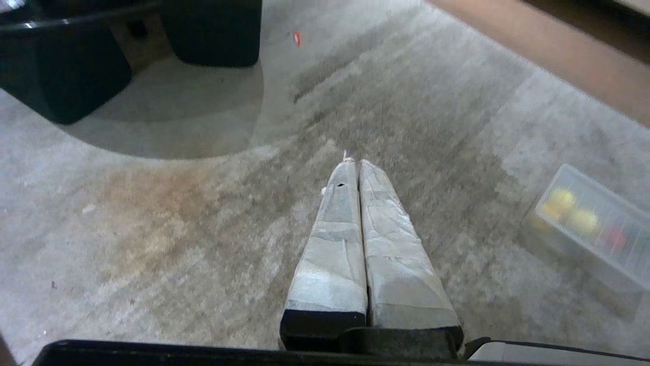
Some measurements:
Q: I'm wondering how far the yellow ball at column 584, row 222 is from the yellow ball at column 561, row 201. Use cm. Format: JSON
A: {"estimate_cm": 6.3}
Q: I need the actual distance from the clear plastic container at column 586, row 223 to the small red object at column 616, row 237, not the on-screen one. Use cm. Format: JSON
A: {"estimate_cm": 7.1}
